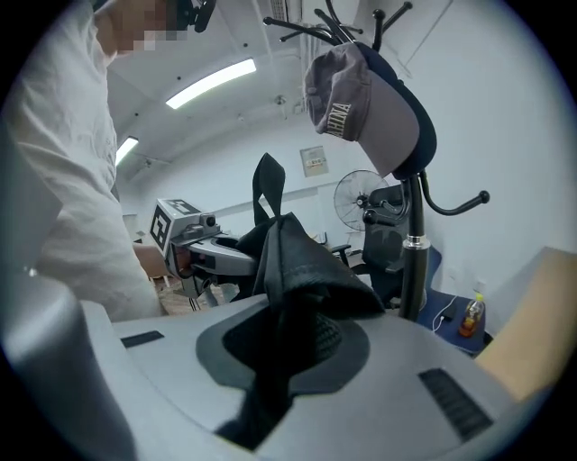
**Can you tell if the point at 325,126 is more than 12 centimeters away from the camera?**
yes

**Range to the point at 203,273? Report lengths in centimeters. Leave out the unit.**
17.5

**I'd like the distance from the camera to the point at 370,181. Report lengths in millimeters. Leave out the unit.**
1498

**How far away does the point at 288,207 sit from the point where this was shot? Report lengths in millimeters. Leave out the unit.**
2700

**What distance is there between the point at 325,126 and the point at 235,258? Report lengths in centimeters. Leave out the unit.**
23.7

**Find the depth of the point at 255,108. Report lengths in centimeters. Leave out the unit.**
207.2

